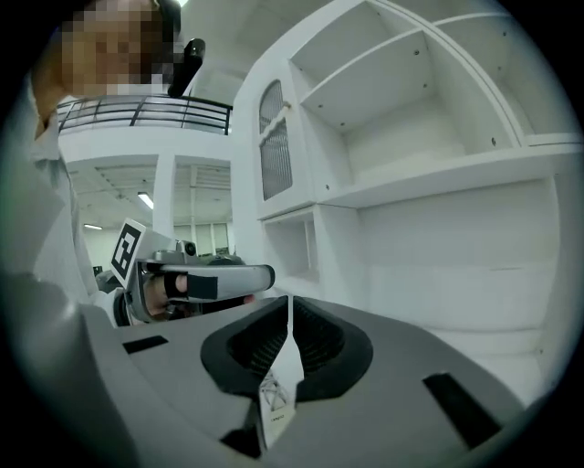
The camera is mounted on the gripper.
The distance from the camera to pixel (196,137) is 137.8 centimeters.
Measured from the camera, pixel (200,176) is 219.8 centimeters away.
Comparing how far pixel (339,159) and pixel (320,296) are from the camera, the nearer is pixel (320,296).
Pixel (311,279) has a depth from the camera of 51.8 centimeters.
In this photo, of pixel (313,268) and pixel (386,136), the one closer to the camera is pixel (386,136).
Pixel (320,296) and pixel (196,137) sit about 218.9 centimeters from each other.
